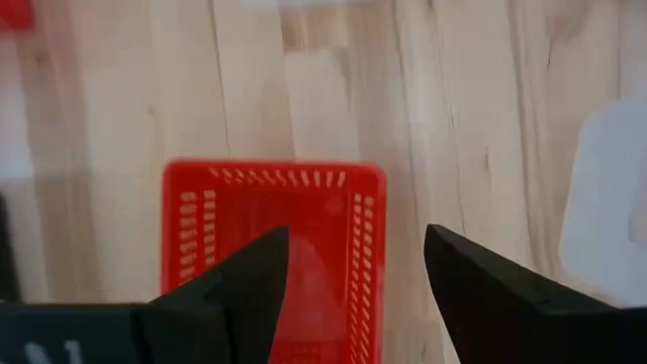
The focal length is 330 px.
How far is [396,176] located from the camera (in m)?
0.222

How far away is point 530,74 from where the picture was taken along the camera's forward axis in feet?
0.731

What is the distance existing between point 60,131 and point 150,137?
6.1 cm

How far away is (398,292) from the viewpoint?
0.729ft

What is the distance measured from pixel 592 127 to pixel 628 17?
79mm

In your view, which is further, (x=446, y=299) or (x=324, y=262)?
(x=324, y=262)

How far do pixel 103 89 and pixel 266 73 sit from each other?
11.1 cm

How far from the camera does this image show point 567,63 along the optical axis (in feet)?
0.731

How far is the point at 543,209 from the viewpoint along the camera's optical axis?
0.223 m

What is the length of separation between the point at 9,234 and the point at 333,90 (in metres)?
0.238

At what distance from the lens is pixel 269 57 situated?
221mm

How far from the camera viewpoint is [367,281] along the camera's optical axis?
184 mm

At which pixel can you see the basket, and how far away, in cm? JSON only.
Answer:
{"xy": [318, 248], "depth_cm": 21.8}

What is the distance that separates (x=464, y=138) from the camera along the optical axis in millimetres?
222

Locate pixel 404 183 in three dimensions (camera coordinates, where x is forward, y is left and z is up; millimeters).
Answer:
(222, -53, 0)

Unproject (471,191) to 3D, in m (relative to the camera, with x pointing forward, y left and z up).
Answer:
(0.223, -0.099, -0.005)

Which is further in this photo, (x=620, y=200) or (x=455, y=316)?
(x=620, y=200)
